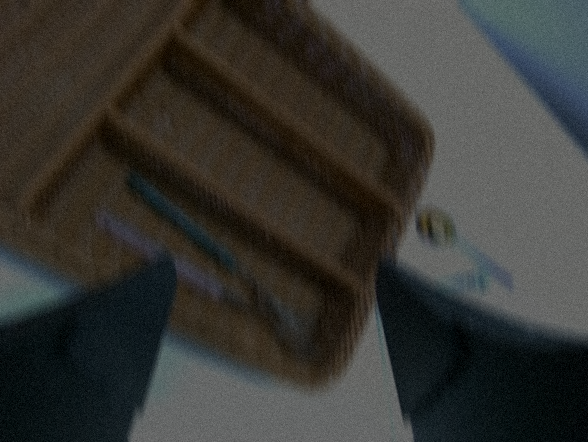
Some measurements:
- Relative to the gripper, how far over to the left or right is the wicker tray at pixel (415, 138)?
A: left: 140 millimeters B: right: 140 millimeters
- B
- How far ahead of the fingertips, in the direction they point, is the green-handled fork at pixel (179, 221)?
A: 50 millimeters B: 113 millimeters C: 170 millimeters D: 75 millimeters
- B
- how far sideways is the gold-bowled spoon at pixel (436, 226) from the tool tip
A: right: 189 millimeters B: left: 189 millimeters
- A
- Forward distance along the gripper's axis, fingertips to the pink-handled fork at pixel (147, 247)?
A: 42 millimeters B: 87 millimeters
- B
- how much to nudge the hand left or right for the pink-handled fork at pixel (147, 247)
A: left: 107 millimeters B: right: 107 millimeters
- A
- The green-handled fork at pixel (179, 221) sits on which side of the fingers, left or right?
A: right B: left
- B
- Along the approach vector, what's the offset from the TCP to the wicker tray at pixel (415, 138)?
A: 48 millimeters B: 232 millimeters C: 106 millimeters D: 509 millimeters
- B
